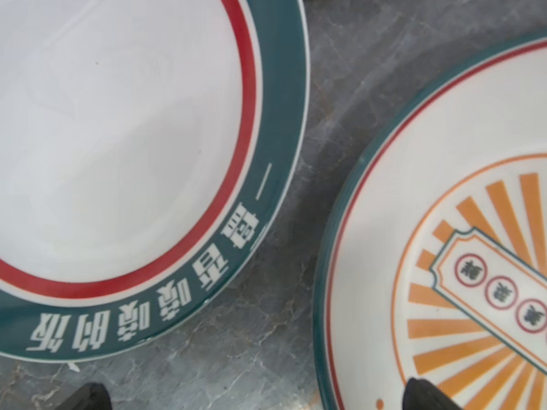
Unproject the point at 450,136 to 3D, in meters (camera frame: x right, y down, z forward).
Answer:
(0.070, -0.025, 0.129)

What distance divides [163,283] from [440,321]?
114mm

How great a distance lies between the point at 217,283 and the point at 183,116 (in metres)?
0.069

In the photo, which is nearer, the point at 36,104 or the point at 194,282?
the point at 194,282

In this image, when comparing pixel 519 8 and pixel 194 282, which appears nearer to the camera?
pixel 194 282

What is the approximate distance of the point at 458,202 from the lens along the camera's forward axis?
0.433ft

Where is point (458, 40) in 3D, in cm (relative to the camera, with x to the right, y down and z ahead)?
(8.0, -6.6, 14.3)

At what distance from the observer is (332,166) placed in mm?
140

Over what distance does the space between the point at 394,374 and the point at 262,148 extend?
10.1 cm

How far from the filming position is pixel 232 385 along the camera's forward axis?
0.440 ft

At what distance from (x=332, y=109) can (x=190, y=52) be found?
6.6 centimetres

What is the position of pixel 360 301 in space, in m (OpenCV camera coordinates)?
(0.036, 0.037, 0.129)

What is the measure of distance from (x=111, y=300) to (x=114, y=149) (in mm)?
60

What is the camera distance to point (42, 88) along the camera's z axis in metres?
0.138

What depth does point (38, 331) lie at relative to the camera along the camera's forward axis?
120mm

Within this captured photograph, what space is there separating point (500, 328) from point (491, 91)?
8.7 centimetres

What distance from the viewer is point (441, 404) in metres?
0.081

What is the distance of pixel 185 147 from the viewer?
0.135 m

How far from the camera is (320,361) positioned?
123 mm

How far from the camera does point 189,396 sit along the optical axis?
134mm
